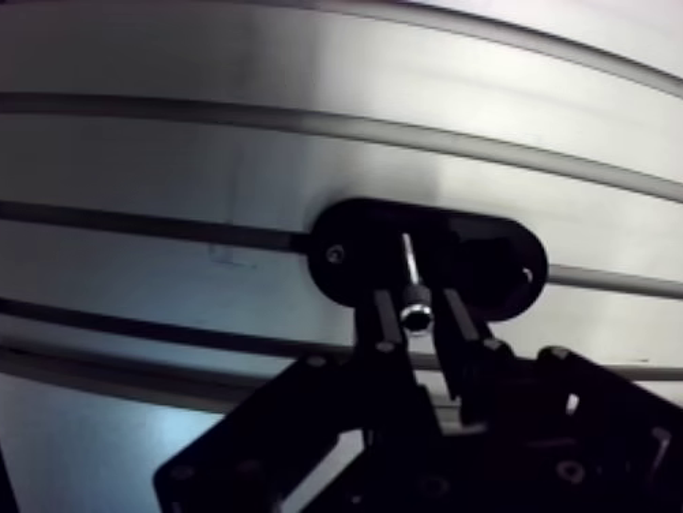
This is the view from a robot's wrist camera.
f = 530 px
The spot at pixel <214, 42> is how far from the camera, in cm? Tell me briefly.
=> The spot at pixel <214, 42> is at a depth of 18.9 cm.
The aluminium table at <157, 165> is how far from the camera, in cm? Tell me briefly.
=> The aluminium table at <157, 165> is at a depth of 20.4 cm.
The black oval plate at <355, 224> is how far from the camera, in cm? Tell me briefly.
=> The black oval plate at <355, 224> is at a depth of 20.8 cm.
